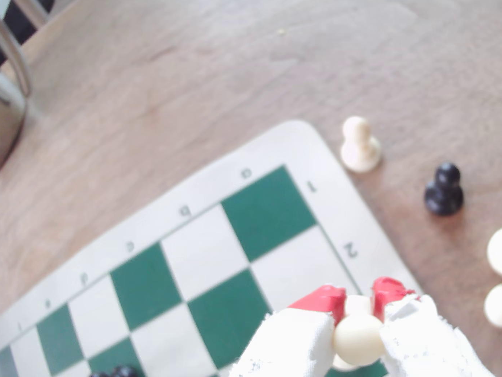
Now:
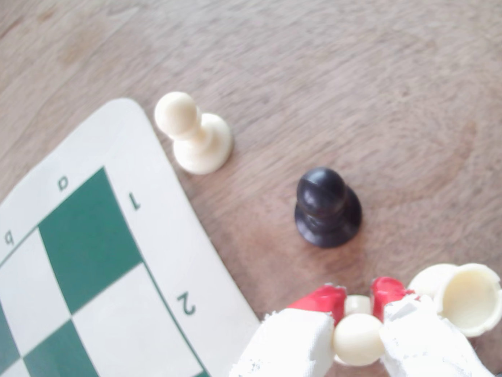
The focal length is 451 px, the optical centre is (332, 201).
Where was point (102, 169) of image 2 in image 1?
[283, 165]
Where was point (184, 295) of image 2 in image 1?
[350, 244]
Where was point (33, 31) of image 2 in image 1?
[194, 61]
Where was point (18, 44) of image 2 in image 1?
[177, 69]
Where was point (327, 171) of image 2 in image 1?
[451, 164]
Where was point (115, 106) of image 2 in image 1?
[291, 125]
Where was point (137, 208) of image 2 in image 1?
[314, 191]
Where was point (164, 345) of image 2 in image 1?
[331, 279]
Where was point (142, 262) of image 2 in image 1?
[317, 224]
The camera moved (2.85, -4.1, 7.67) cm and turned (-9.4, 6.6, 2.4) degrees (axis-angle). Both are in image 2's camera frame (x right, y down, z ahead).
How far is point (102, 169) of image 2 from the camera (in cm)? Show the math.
Same point in image 1: (283, 165)
Lens distortion: too large to triangulate
Depth ~ 13.5 cm
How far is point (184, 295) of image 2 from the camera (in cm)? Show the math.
Same point in image 1: (350, 244)
Lens distortion: too large to triangulate
Depth ~ 12.4 cm
